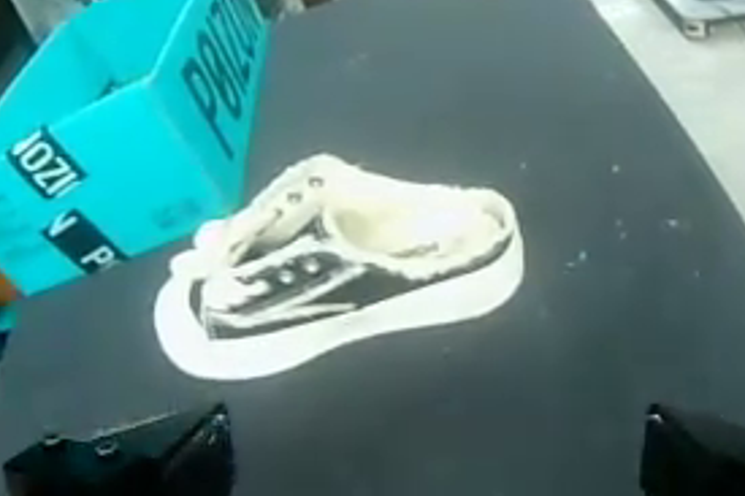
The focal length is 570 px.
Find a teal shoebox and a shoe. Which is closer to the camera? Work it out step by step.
Teal shoebox: at (112, 145), depth ≈ 40.6 cm
Shoe: at (348, 253), depth ≈ 30.9 cm
Comparison: 30.9 < 40.6
Closer to the camera: shoe
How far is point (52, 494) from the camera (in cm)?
6.2
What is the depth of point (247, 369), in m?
0.366
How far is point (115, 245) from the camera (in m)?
0.476
